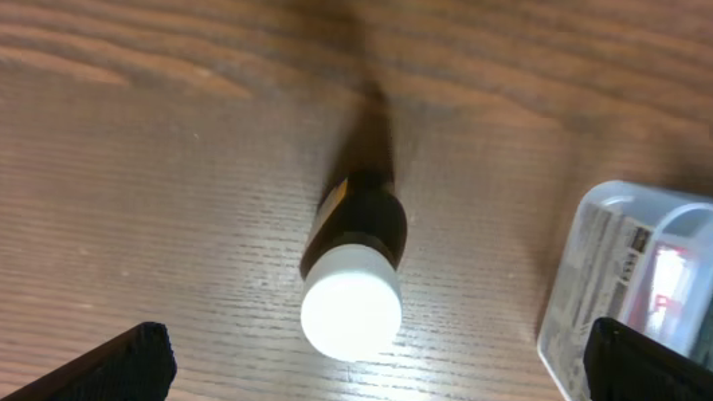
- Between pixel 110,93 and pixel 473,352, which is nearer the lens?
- pixel 110,93
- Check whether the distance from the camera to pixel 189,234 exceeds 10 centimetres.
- yep
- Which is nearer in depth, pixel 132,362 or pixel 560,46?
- pixel 132,362
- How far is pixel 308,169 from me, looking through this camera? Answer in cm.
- approximately 22.9 centimetres
